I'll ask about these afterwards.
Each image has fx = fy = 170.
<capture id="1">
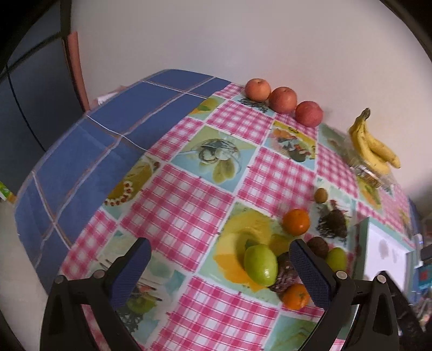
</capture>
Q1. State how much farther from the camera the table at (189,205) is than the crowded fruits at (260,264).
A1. 0.061 m

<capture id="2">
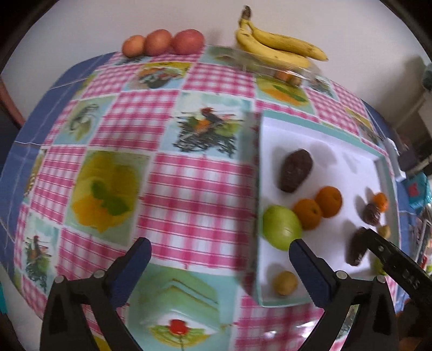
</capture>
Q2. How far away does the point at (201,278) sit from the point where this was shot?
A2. 0.151 m

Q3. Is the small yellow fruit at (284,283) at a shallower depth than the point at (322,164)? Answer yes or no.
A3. Yes

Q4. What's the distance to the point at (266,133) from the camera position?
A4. 0.215 m

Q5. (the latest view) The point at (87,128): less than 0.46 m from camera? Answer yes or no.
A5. Yes

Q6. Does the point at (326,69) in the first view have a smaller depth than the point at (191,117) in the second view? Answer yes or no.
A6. No

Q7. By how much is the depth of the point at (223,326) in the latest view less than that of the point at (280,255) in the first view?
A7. 0.055 m

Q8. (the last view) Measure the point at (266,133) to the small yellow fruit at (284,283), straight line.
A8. 0.188 m

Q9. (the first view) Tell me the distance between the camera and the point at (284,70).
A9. 0.359 m

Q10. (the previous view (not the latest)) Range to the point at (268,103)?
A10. 0.388 m

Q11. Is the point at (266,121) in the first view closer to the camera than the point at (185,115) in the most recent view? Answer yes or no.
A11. No

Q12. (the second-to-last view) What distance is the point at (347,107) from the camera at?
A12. 0.332 m

